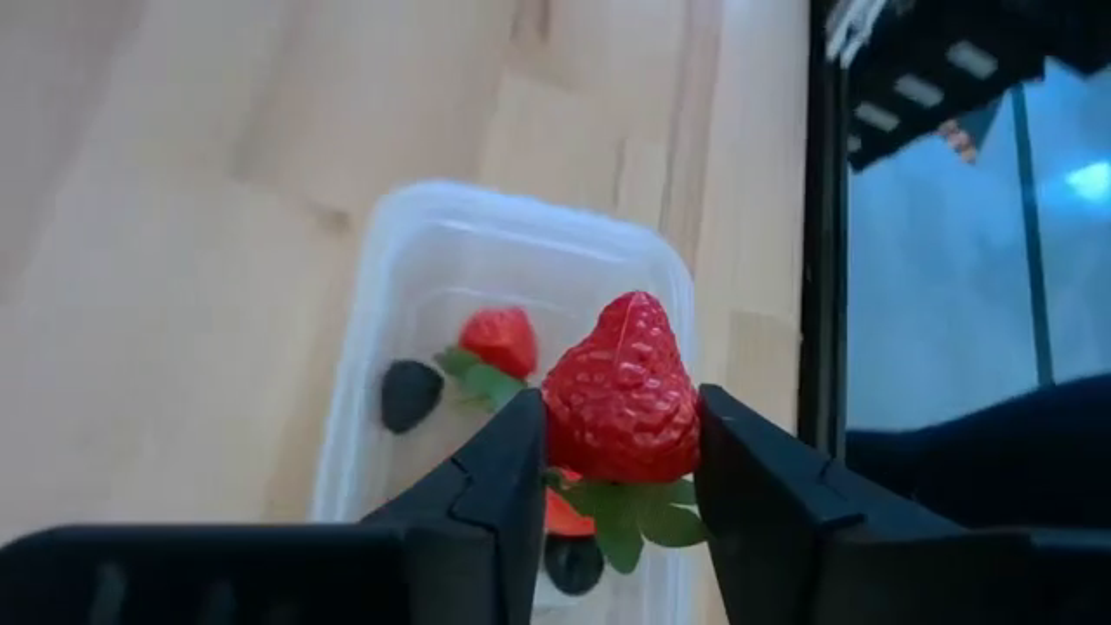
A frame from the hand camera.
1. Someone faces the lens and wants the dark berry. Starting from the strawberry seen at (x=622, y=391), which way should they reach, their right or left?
right
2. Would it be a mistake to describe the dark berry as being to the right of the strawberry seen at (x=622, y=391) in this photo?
yes
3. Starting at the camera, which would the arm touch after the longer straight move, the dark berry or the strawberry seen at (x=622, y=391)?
the dark berry
